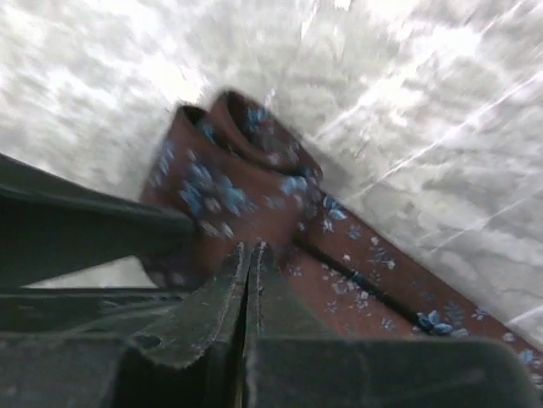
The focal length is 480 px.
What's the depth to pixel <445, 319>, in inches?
Roughly 7.5 in.
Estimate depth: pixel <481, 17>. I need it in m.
Roughly 0.166 m.
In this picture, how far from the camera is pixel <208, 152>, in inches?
Roughly 6.7 in.
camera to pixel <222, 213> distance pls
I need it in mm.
Roughly 171 mm.
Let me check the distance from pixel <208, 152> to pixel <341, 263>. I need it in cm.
Roughly 7.3 cm.
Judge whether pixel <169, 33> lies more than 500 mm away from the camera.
No.
